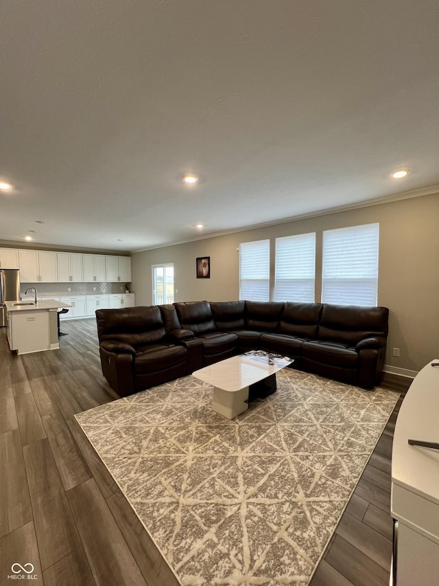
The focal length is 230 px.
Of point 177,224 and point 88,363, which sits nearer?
point 88,363

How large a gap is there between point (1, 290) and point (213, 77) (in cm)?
772

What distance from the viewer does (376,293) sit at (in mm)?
3631

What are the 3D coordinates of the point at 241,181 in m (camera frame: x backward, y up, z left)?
(-2.85, 1.38, -0.27)

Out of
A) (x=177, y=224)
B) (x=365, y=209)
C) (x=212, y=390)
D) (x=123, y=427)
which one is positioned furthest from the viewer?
(x=177, y=224)

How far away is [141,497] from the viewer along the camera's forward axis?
1480 mm

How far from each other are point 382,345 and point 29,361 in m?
5.50

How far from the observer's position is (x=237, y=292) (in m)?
5.55

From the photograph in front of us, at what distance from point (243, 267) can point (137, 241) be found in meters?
3.52

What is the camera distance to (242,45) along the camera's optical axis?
118cm

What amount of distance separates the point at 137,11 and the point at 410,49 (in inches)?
53.9

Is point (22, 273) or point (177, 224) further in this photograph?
point (22, 273)

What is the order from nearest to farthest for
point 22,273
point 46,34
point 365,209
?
1. point 46,34
2. point 365,209
3. point 22,273

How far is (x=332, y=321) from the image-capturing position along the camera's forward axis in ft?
12.3

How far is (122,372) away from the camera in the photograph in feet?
8.95

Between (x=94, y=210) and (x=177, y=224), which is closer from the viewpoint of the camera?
(x=94, y=210)

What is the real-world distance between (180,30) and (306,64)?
70cm

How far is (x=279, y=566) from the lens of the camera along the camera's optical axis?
1116mm

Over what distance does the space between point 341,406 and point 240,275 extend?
348 cm

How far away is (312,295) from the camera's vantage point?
4.34 metres

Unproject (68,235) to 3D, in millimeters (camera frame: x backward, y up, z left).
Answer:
(-6109, 1518, 4034)

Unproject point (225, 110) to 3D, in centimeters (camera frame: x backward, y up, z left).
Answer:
(-164, 130, -4)

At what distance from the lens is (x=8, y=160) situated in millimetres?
2273
